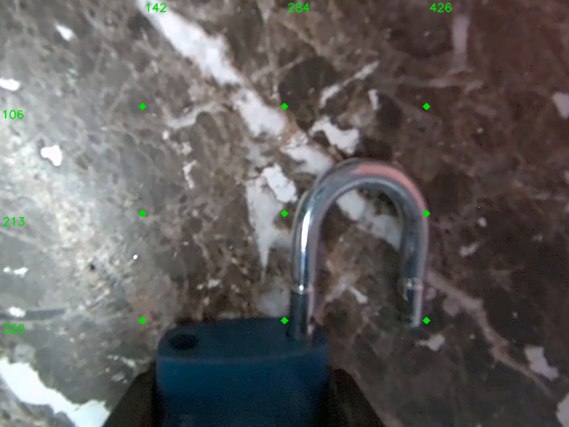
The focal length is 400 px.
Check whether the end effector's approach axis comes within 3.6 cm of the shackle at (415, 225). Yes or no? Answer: No.
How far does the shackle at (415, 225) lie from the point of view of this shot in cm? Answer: The depth of the shackle at (415, 225) is 9.0 cm.
